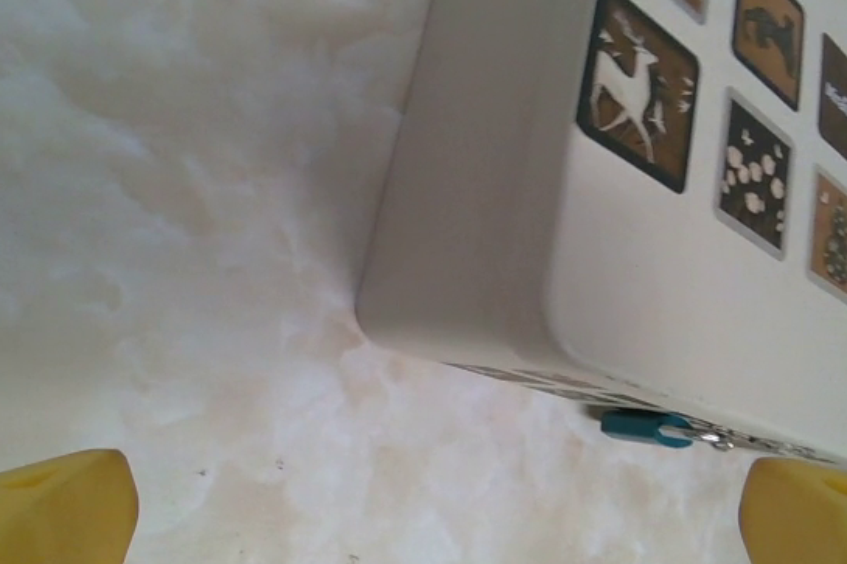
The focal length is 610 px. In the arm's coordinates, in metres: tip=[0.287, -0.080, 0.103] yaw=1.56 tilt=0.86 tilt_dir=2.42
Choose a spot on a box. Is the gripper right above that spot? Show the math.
Box: pixel (490, 196)
Spot straight below the gripper: (237, 430)
Gap right in the picture ≈ 0.036 m
Gap up in the picture ≈ 0.057 m
Picture right, in the arm's axes = (cos(yaw), sin(yaw)) = (cos(1.56), sin(1.56)) = (0.011, 1.000)
Picture up, in the arm's axes = (-sin(yaw), cos(yaw)) = (-1.000, 0.011)
Move = gap right · picture right + gap up · picture up = 0.036 · (0.011, 1.000) + 0.057 · (-1.000, 0.011) = (-0.057, 0.037) m
Goal = tip + move = (0.287, -0.080) + (-0.057, 0.037) = (0.230, -0.043) m
Distance to move = √((-0.057)² + 0.037²) = 0.068 m
Lined up (within 0.02 m)? 0.068 ≥ 0.02, so no
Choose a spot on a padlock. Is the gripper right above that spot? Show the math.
Padlock: pixel (645, 428)
Spot straight below the gripper: (237, 430)
Gap right in the picture ≈ 0.137 m
Gap up in the picture ≈ -0.005 m
Picture right, in the arm's axes = (cos(yaw), sin(yaw)) = (cos(1.56), sin(1.56)) = (0.011, 1.000)
Picture up, in the arm's axes = (-sin(yaw), cos(yaw)) = (-1.000, 0.011)
Move = gap right · picture right + gap up · picture up = 0.137 · (0.011, 1.000) + (-0.005) · (-1.000, 0.011) = (0.007, 0.137) m
Goal = tip + move = (0.287, -0.080) + (0.007, 0.137) = (0.294, 0.057) m
Distance to move = √(0.007² + 0.137²) = 0.137 m
Lined up (within 0.02 m)? 0.137 ≥ 0.02, so no
